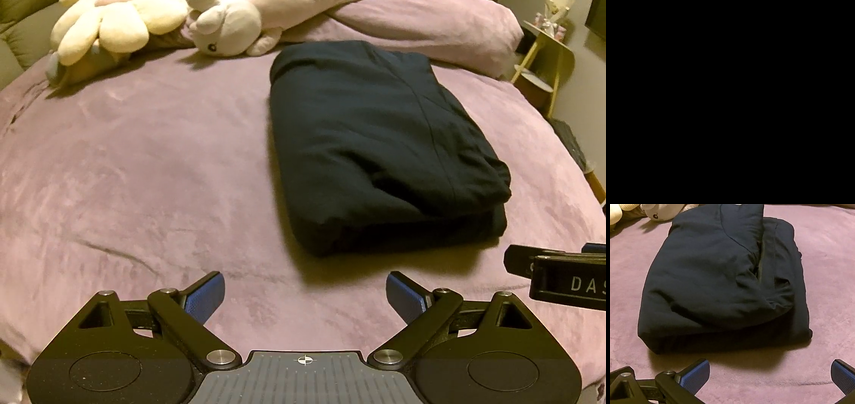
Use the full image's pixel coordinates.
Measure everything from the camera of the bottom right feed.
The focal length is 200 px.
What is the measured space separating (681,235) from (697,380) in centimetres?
31.9

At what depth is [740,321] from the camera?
0.228 metres

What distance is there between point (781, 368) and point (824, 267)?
25.3 centimetres

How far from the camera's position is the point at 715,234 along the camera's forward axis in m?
0.312

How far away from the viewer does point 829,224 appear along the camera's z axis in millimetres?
522

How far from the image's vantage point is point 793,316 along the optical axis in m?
0.262

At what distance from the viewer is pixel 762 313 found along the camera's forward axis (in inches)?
8.71

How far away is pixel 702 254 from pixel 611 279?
15.67 inches

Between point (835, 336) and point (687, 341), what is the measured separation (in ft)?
0.754

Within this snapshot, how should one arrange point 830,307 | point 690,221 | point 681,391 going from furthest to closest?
point 690,221 > point 830,307 > point 681,391

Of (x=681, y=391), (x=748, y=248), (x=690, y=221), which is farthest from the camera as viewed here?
(x=690, y=221)

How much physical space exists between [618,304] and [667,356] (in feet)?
0.743

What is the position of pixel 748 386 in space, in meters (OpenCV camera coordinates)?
(0.020, 0.114, 0.256)

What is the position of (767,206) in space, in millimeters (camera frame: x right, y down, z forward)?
(113, -360, 653)

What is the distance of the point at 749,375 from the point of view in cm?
26.6

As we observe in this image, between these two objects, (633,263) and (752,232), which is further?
(633,263)

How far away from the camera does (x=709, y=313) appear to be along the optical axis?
0.235m

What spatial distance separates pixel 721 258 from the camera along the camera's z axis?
0.871 ft

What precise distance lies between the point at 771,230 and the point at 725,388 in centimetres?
27.3

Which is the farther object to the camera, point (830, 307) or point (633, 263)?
point (633, 263)

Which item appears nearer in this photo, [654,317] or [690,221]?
[654,317]

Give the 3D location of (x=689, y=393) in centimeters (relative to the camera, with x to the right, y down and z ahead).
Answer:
(-1.9, 3.6, 7.3)

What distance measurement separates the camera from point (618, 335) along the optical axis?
0.360 m
